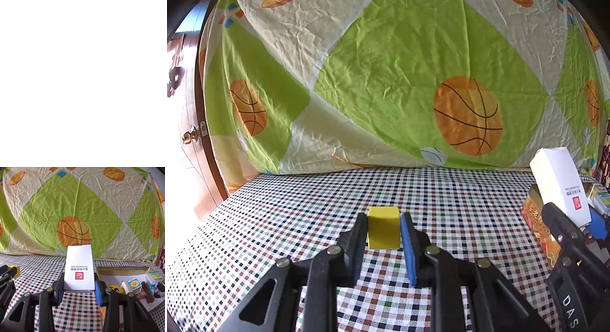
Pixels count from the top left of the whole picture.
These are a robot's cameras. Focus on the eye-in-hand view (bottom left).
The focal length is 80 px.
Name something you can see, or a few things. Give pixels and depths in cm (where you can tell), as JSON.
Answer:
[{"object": "clear case", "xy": [154, 277]}, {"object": "yellow toy", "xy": [115, 288]}, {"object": "gold tray", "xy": [119, 268], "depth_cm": 26.1}, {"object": "basketball sheet", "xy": [77, 209], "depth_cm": 29.7}, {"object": "sun block", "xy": [135, 284], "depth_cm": 17.0}, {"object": "brown brush", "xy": [147, 293]}]

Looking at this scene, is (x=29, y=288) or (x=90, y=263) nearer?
(x=90, y=263)

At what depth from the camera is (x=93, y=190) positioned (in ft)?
0.898

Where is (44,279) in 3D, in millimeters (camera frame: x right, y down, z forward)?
(-128, 101, 229)

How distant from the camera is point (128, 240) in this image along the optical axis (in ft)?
1.183

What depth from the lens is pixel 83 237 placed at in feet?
1.114

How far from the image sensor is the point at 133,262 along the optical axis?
0.400 metres

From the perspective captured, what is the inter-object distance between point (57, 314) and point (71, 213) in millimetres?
345

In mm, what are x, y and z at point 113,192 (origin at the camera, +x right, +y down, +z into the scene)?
(151, -278, 281)

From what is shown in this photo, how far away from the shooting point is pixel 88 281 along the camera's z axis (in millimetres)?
95

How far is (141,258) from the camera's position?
1.323 feet

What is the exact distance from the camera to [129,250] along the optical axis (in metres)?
0.380

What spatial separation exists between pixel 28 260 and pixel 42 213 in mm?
241

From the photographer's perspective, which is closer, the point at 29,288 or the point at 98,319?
the point at 98,319

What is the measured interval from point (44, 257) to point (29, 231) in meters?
0.159

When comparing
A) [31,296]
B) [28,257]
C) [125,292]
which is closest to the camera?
[31,296]

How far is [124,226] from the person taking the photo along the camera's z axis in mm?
338

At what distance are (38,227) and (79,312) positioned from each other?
1.182 ft
